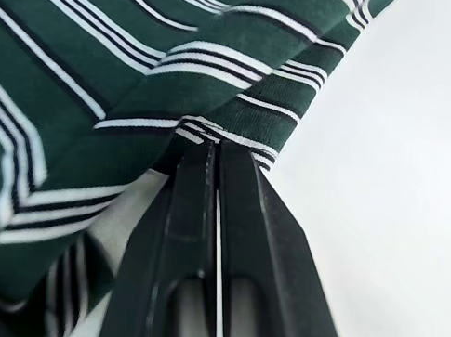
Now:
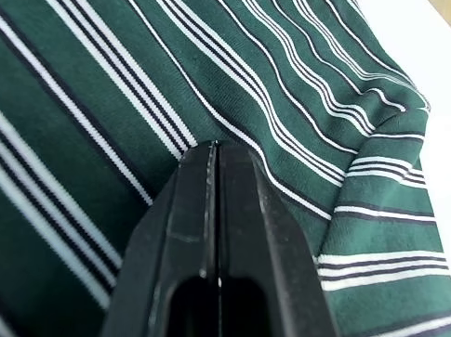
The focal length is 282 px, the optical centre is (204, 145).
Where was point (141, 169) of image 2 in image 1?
moved
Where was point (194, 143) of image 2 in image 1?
moved
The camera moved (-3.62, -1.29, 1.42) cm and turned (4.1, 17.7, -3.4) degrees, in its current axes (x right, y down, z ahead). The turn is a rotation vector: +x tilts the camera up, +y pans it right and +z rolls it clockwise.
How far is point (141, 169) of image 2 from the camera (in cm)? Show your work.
Same point in image 1: it moved, so can't triangulate
Depth by eye: about 8.5 cm
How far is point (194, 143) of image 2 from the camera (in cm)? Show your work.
Same point in image 1: it moved, so can't triangulate
Depth by eye: about 9.6 cm
